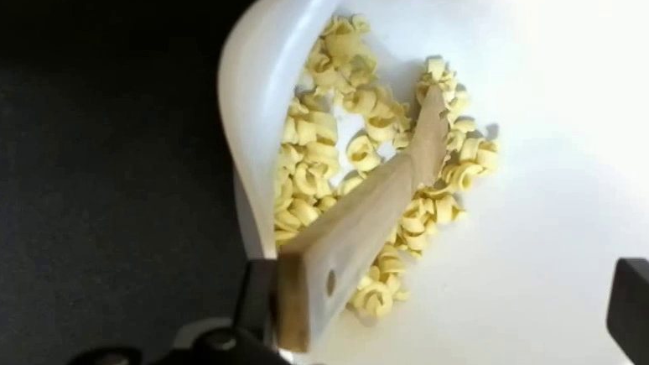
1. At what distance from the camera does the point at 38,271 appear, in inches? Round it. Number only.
12
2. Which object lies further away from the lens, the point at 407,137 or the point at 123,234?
point at 407,137
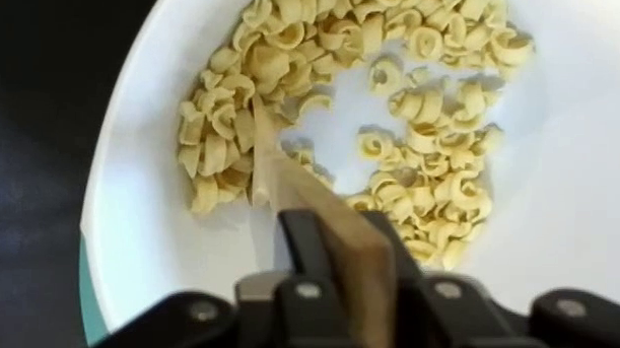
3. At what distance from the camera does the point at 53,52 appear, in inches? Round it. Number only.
16
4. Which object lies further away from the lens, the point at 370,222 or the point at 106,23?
point at 106,23
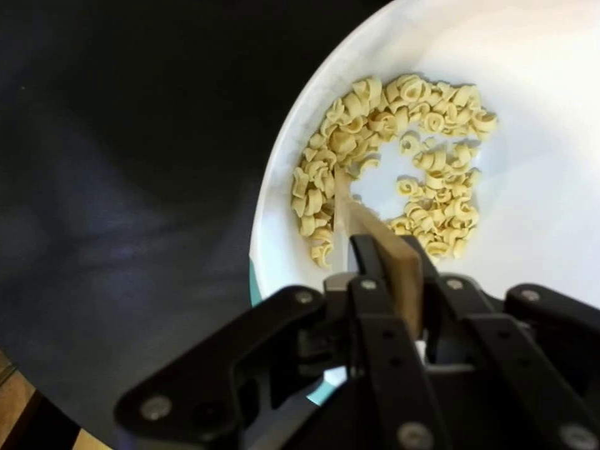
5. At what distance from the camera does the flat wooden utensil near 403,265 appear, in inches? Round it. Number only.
5
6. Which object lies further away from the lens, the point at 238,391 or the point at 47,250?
point at 47,250
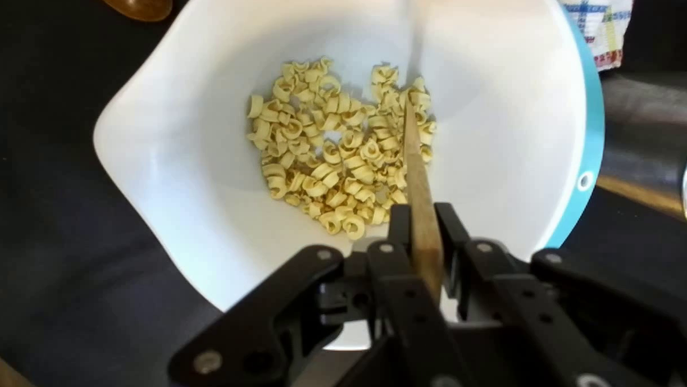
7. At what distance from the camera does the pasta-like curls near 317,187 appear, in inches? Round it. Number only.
16
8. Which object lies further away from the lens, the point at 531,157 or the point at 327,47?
point at 327,47
